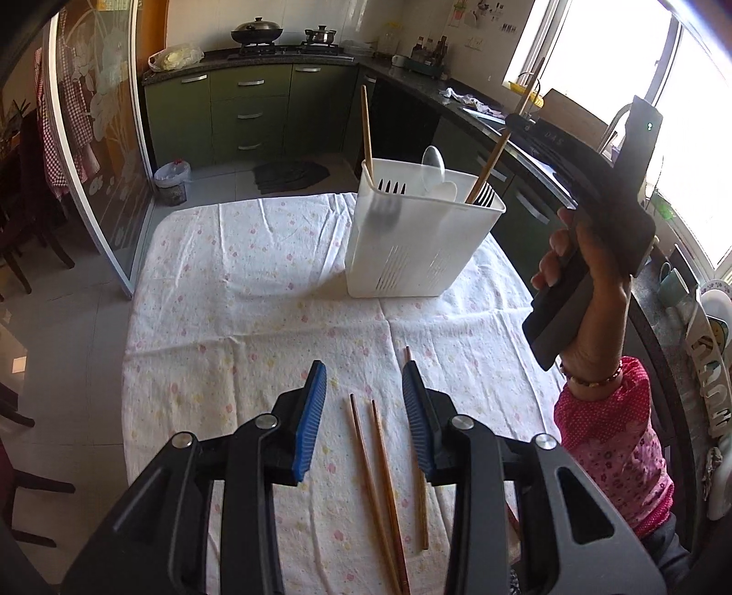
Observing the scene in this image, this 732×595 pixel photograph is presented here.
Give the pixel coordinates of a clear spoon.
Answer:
(433, 163)

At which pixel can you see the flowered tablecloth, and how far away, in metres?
(238, 293), 0.319 metres

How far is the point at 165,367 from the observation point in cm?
24.6

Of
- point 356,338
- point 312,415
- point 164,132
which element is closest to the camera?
point 312,415

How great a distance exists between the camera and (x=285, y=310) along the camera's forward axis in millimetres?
319

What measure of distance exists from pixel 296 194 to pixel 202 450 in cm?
171.8

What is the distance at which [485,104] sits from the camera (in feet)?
3.715

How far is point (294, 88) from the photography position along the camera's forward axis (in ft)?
4.194

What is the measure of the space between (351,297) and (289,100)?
5.306ft

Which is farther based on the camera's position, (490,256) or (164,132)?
(164,132)

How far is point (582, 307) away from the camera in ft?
0.513

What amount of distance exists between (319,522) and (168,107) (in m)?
1.881

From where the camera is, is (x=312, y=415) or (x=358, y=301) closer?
(x=312, y=415)

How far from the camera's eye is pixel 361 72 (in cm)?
126.4

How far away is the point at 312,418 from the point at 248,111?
181.3 cm

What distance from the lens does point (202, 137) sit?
51.43 inches

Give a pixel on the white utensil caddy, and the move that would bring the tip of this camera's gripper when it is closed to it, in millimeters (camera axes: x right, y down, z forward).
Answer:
(411, 242), offset (49, -93, 142)

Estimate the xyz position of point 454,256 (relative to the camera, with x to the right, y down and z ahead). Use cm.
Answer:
(10.3, -5.0, 30.2)

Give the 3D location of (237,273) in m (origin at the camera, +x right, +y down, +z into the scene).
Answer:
(-0.162, -0.035, 0.335)

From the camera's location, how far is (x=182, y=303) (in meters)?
0.294

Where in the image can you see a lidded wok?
[256, 32]
